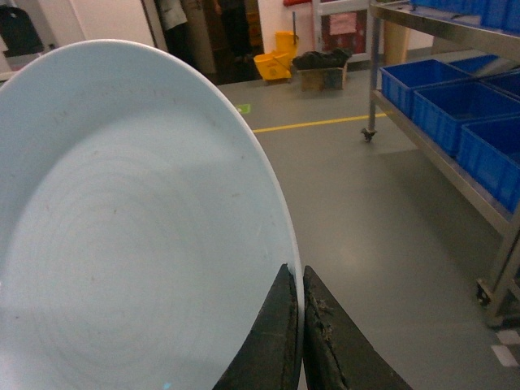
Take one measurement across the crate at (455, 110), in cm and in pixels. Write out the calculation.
Real size ≈ 36.6 cm
Edge pixels: (424, 130), (491, 88)
Size in pixels = sqrt((491 - 424)^2 + (130 - 88)^2) = 79 px
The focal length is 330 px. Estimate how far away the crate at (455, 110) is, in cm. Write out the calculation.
Distance = focal length * real size / size in pixels = 330 * 36.6 / 79 = 152.9 cm
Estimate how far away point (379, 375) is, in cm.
6.1
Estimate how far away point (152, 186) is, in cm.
12.9
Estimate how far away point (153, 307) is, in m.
0.125
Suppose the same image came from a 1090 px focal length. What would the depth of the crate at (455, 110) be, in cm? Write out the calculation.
Distance = focal length * real size / size in pixels = 1090 * 36.6 / 79 = 505.0 cm
